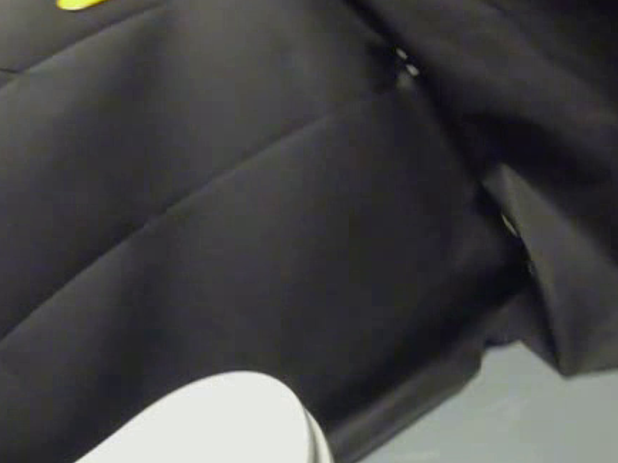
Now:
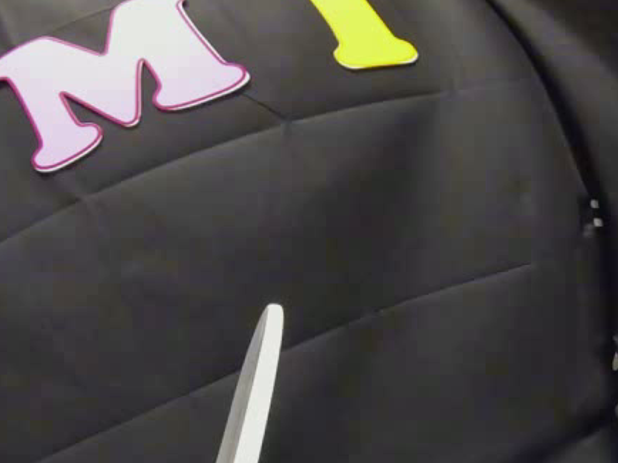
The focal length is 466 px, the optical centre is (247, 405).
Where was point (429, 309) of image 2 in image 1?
[217, 199]
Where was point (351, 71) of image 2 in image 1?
[76, 12]
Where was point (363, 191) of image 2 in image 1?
[106, 105]
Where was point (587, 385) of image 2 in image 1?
[467, 242]
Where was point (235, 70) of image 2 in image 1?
out of view
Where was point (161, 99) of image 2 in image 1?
out of view
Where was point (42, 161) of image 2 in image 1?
out of view
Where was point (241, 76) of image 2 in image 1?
out of view
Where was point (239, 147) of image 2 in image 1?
out of view
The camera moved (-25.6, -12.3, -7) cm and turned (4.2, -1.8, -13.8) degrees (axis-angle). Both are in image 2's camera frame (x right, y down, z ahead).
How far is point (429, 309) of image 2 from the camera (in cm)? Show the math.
In image 1: (217, 199)
Lens distortion: too large to triangulate
Depth ≈ 74.4 cm
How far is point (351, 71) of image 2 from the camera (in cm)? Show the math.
In image 1: (76, 12)
Lens distortion: too large to triangulate
Depth ≈ 56.3 cm
